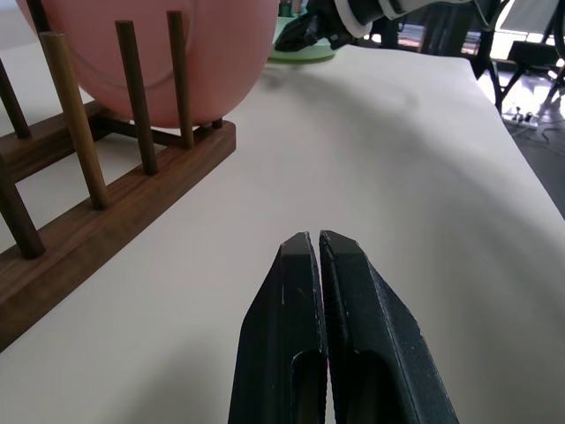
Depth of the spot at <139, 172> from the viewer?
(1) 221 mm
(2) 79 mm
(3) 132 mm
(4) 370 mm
(1) 221 mm
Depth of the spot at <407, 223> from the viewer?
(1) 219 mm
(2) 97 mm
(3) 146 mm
(1) 219 mm
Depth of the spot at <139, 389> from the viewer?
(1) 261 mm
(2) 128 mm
(2) 128 mm
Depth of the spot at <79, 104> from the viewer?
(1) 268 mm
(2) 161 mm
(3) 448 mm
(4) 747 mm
(2) 161 mm
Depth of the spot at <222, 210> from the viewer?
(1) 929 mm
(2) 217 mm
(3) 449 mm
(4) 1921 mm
(2) 217 mm
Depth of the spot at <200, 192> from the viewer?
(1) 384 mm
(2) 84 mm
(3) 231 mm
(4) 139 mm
(3) 231 mm
